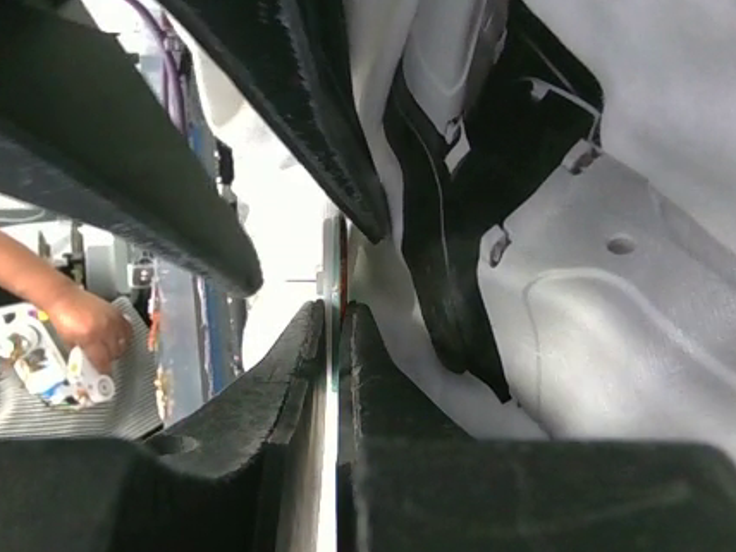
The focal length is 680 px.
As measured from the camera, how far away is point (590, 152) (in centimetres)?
8.9

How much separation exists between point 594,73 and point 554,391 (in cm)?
4.7

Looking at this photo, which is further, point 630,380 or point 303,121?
point 303,121

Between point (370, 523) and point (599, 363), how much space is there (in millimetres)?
69

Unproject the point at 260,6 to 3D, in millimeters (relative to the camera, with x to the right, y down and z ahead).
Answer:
(-16, -39, 96)

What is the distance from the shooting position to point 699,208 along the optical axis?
0.250 ft

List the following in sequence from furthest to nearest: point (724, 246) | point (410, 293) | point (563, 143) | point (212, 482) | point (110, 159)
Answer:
point (410, 293) > point (110, 159) > point (563, 143) > point (724, 246) > point (212, 482)

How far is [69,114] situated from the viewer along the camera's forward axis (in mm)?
115

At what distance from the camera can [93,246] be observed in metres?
1.122

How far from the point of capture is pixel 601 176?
3.48 inches

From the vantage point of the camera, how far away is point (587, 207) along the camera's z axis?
91mm

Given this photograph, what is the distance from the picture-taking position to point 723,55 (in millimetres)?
71

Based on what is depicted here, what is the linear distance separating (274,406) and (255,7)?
0.056 meters

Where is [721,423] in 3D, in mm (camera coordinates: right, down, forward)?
(39, 16, 75)

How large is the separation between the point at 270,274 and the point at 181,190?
0.217 feet

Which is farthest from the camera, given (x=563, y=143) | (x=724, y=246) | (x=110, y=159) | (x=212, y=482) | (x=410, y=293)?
(x=410, y=293)

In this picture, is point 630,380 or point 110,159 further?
point 110,159

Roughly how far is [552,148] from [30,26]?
91 millimetres

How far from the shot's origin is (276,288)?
0.199m

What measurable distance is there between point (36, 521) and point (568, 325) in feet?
0.262

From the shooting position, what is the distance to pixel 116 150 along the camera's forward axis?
0.124m

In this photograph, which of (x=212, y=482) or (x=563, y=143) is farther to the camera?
(x=563, y=143)

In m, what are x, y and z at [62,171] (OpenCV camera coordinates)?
(-0.051, -0.018, 0.112)
